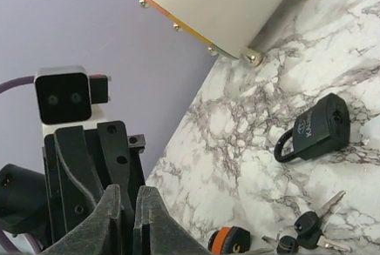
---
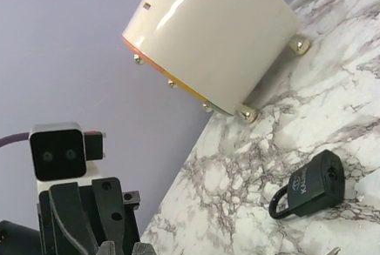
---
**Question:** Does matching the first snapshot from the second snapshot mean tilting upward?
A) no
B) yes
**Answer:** A

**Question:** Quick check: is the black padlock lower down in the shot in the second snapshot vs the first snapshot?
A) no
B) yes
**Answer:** B

